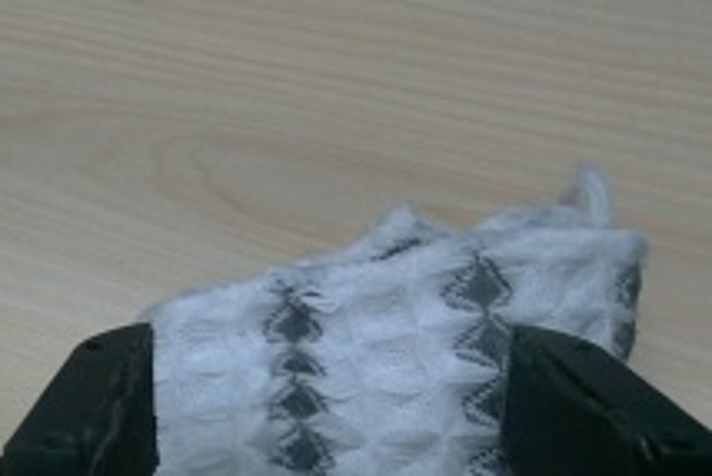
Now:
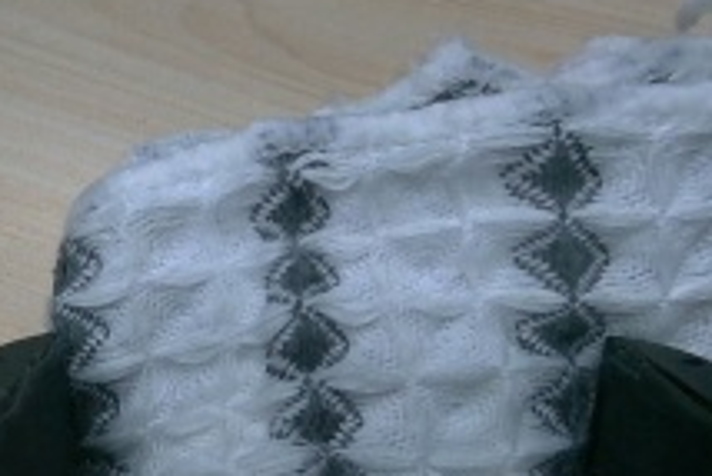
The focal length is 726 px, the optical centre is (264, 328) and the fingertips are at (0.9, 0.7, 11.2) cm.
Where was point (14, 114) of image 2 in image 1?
[21, 258]
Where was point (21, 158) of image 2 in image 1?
[27, 293]
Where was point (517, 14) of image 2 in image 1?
[411, 176]
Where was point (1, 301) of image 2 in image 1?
[11, 405]
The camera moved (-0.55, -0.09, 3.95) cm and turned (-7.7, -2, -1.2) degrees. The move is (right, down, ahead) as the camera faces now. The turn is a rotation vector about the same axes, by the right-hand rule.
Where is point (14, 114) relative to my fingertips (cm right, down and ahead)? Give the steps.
In image 1: (21, 258)
Lens distortion: small
With the camera's turn undone = (21, 258) rotated by (7.7, 2, 1.2) degrees = (46, 154)
Parallax in y = 154 - 114 = 40 px
Pixels from centre = 154 - 328 = -174 px
Depth = (focal length * move down - pixels from centre * move ahead) / parallax = (726 * (-0.09) - (-174) * 3.95) / 40 = (-65.34 - (-687.3)) / 40 = 621.96 / 40 = 15.5 cm
Right of the camera = (x - centre x) * depth / focal length = (14 - 264) * 15.5 / 726 = -5.3 cm
Down from the camera = (y - centre y) * depth / focal length = (114 - 328) * 15.5 / 726 = -4.6 cm
From the fingertips = (right, down, depth) - fingertips = (-5.3, -4.6, 15.5) - (0.9, 0.7, 11.2) = (-6.2, -5.3, 4.3) cm
Between the fingers? no
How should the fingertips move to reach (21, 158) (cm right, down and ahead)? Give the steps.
In image 1: (27, 293)
Lens distortion: small
With the camera's turn undone = (27, 293) rotated by (7.7, 2, 1.2) degrees = (53, 190)
Parallax in x = 53 - 21 = 32 px
Pixels from centre = 53 - 264 = -211 px
Depth = (focal length * move right - pixels from centre * move ahead) / parallax = (726 * (-0.55) - (-211) * 3.95) / 32 = (-399.3 - (-833.45)) / 32 = 434.15 / 32 = 13.6 cm
Right of the camera = (x - centre x) * depth / focal length = (21 - 264) * 13.6 / 726 = -4.6 cm
Down from the camera = (y - centre y) * depth / focal length = (158 - 328) * 13.6 / 726 = -3.2 cm
From the fingertips = (right, down, depth) - fingertips = (-4.6, -3.2, 13.6) - (0.9, 0.7, 11.2) = (-5.5, -3.9, 2.4) cm
Between the fingers? no
